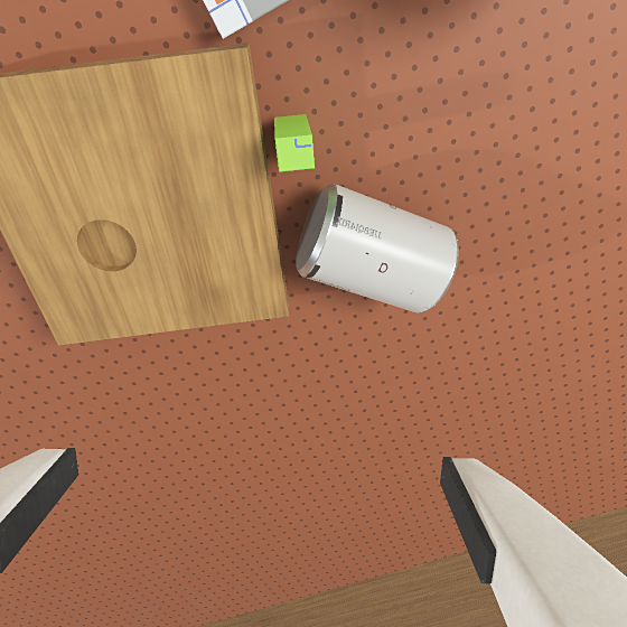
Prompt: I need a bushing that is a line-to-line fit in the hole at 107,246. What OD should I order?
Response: ~4 cm.

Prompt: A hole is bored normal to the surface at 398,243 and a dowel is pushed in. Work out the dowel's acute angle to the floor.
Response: ~53°.

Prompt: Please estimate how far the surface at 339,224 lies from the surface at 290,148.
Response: ~6 cm.

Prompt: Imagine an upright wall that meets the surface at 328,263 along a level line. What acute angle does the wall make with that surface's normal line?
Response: ~12°.

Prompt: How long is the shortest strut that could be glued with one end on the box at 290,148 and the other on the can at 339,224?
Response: ~3 cm.

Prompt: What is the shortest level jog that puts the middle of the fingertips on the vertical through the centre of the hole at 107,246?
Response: ~14 cm.

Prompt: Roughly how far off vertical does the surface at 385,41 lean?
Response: ~90°.

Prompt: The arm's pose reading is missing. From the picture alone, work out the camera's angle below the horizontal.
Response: ~56°.

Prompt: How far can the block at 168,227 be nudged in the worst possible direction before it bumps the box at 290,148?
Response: ~1 cm.

